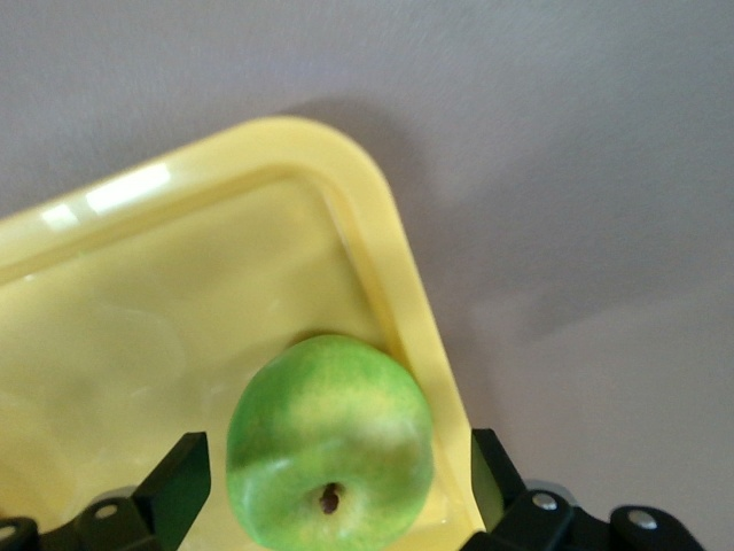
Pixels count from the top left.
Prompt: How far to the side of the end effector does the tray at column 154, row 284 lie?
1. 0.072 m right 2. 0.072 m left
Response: 2

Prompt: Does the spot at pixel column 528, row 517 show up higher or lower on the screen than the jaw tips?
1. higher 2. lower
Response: 2

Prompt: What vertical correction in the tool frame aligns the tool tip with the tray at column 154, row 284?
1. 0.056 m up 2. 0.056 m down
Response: 1

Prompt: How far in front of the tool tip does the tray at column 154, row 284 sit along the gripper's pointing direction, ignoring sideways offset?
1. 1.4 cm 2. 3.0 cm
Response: 1

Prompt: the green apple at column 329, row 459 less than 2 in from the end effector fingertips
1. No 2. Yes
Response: 2

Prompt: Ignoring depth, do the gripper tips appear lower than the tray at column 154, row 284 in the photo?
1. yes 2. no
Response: 1

